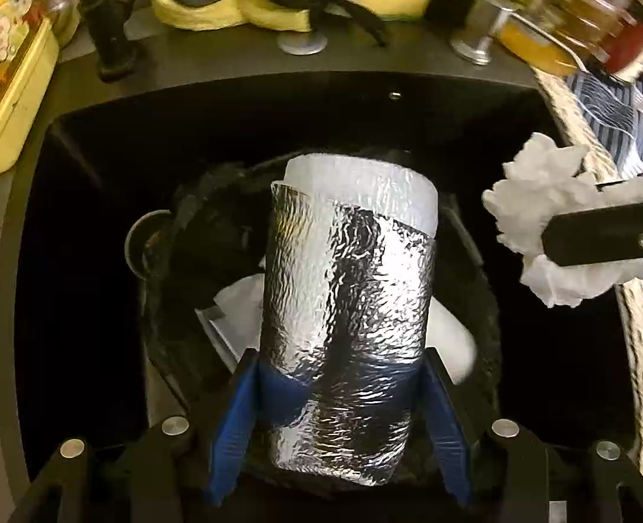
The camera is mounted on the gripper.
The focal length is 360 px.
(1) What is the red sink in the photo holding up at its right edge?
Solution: The sink is black, not red.
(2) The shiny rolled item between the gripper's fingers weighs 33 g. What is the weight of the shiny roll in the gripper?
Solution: The shiny roll weighs 33 g.
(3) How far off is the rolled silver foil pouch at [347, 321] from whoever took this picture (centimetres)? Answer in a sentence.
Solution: The depth of the rolled silver foil pouch at [347, 321] is 9.0 cm.
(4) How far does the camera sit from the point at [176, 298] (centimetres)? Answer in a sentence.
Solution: From where the picture was taken, the point at [176, 298] is about 24.6 cm away.
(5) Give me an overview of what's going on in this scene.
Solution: A gripper with blue fingertips is holding a roll of shiny, crinkled silver material with a white inside over a dark sink. A dark, round item and some pale pieces lie beneath it in the sink. Around the edge are yellow items, some jars or bottles, and a crumpled white piece next to a black tool or handle.
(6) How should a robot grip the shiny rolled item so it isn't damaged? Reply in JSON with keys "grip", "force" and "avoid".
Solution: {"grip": "hold it from both sides around the body", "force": "gentle", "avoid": "squeezing hard enough to crush the roll or tear its surface"}
